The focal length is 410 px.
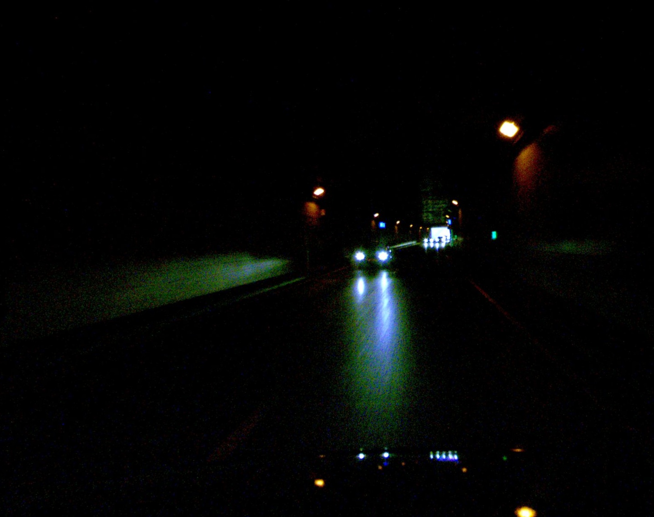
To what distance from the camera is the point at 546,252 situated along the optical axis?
826 centimetres

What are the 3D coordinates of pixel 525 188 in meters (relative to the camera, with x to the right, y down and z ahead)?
(5.14, -1.83, 9.87)

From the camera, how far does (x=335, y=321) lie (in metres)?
8.81

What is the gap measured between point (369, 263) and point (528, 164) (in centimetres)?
1315

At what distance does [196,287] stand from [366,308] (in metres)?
4.70

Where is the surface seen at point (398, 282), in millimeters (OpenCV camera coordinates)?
(2678, 926, 15293)

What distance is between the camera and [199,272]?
12193 mm

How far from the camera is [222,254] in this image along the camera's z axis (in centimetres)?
1335

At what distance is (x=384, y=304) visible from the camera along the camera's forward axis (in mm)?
10544

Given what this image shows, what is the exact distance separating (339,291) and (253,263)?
11.6 ft

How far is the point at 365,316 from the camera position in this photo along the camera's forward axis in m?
9.17

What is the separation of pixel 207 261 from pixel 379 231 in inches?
1461

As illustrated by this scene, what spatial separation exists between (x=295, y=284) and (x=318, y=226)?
7.75 meters

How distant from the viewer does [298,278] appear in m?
17.4

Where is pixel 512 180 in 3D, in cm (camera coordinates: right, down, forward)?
(547, -230, 1129)

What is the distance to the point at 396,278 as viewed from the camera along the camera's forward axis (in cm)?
1689

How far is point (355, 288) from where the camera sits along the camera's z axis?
1458cm
